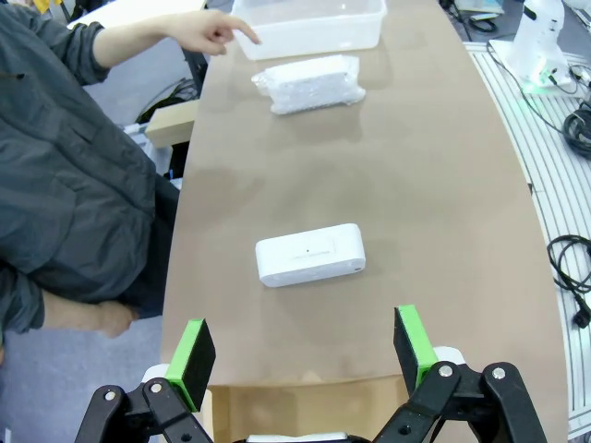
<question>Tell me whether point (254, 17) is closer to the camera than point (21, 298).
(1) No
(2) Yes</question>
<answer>1</answer>
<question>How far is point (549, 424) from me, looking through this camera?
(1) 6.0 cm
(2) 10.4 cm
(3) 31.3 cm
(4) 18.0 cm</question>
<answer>3</answer>
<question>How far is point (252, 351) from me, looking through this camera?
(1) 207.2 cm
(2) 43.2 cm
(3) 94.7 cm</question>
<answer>2</answer>
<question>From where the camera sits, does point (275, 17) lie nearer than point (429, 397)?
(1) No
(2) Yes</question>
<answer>1</answer>
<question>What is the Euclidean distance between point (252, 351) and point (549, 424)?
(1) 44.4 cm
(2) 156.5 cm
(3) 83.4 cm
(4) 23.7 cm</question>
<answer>1</answer>
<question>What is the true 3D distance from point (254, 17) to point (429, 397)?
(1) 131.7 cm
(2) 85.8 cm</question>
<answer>2</answer>
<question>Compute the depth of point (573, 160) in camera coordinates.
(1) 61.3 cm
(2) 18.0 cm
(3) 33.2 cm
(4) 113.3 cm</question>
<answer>1</answer>
